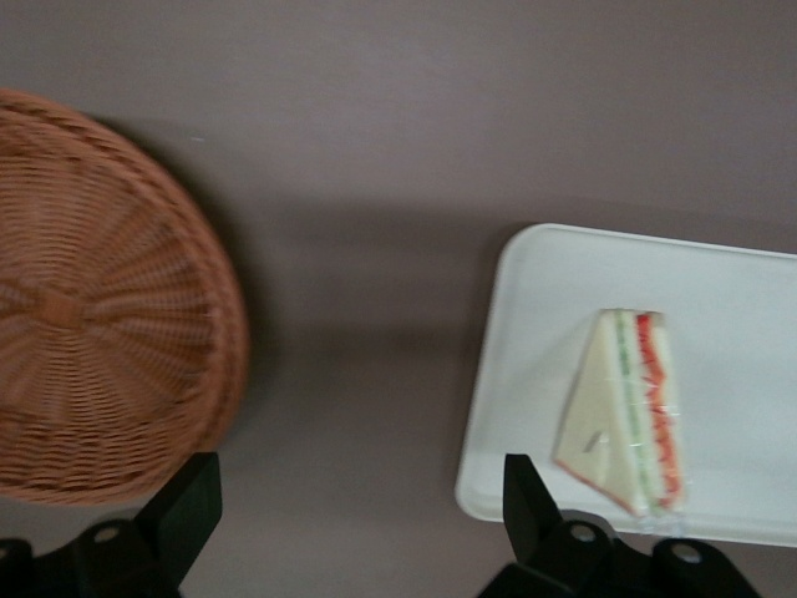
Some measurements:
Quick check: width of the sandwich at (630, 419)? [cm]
The sandwich at (630, 419) is approximately 9.2 centimetres in width.
